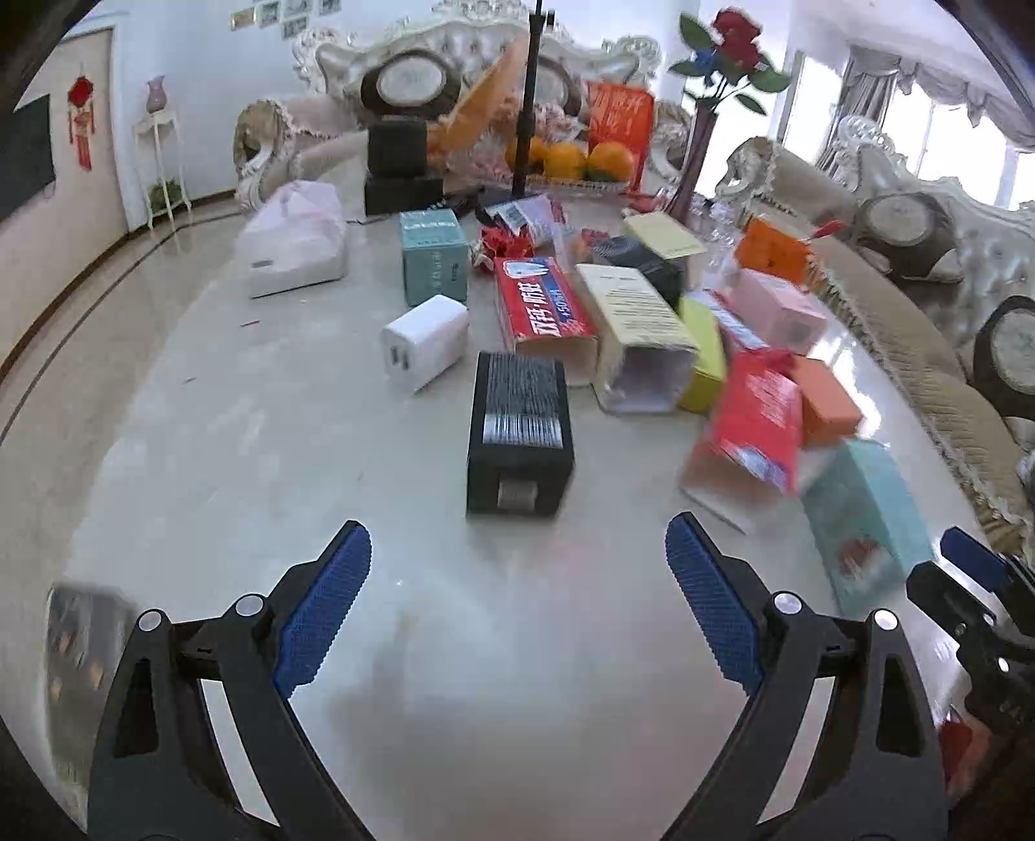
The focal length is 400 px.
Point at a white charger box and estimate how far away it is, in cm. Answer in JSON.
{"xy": [424, 343], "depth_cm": 19.5}
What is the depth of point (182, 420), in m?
0.178
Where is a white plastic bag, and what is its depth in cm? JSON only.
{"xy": [292, 240], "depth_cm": 26.1}
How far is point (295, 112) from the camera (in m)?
0.907
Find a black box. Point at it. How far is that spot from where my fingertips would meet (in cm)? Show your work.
Where the fingertips would meet: pixel (516, 524), depth: about 13.1 cm
Black box: pixel (521, 431), depth: about 14.8 cm
Ahead = object depth - fingertip depth = 14.8 - 13.1 = 1.7 cm
Right of the fingertips: about 0.2 cm
Down from the fingertips: about -3.1 cm
Straight-line distance = sqrt(ahead^2 + right^2 + down^2) = sqrt(1.7^2 + 0.2^2 + (-3.1)^2) = 3.5 cm
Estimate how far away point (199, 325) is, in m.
0.244
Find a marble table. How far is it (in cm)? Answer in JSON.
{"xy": [259, 453], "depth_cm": 17.3}
